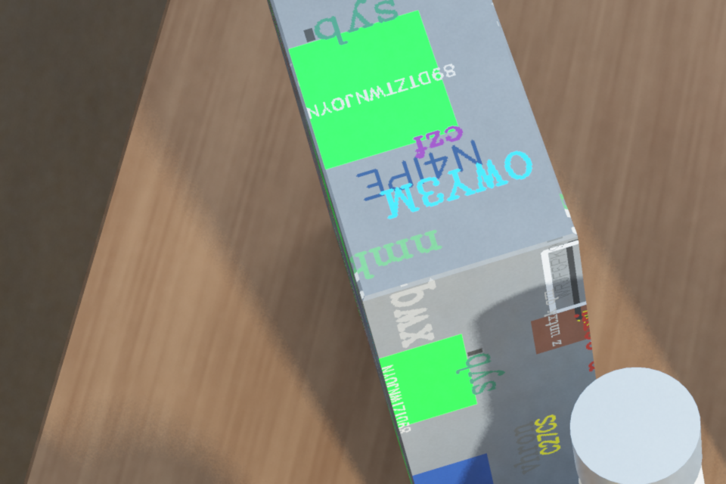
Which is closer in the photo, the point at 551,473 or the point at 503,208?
the point at 503,208

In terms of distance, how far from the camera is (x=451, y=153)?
0.645m

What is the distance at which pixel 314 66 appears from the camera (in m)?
0.663

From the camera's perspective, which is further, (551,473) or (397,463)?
(397,463)

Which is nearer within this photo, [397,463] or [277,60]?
[397,463]

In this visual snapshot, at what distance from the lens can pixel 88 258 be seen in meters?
1.320

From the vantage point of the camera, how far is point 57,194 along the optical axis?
4.145 ft

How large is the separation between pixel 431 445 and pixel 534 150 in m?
0.102

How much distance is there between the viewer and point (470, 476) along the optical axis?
2.382ft

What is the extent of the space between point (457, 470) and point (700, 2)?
278 mm

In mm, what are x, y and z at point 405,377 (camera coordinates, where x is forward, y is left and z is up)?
(667, -11, -35)

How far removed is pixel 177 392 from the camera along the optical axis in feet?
2.906

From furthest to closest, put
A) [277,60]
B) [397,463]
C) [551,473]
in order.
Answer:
[277,60], [397,463], [551,473]

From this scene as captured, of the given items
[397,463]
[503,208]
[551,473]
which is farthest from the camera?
[397,463]

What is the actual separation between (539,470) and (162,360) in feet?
0.654

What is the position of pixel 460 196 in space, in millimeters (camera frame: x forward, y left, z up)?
(639, -24, 11)

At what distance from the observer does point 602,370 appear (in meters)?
0.868

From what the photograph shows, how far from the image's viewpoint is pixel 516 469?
73.0 centimetres

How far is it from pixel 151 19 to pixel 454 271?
76.7cm

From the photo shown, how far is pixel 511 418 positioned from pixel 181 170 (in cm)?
26.1

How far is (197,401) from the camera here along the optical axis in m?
0.883

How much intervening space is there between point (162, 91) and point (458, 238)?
334mm

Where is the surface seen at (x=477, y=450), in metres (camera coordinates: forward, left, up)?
(0.713, -0.031, -0.057)
